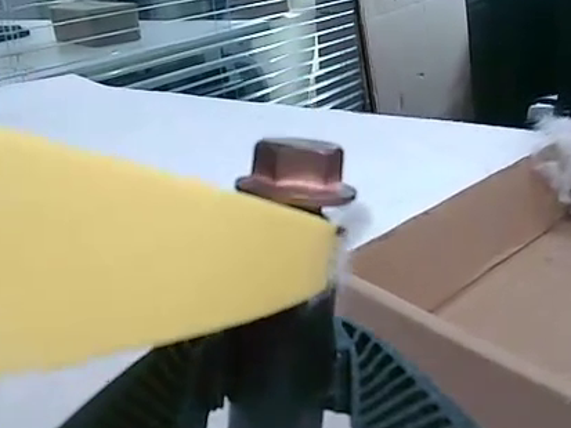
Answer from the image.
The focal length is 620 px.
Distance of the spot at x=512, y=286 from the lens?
8.3 inches
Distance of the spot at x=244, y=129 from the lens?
17.5 inches
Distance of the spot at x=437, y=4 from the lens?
41.8 inches
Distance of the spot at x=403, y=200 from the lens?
12.0 inches
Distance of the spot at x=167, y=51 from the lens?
36.1 inches
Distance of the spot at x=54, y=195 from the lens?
2.6 inches
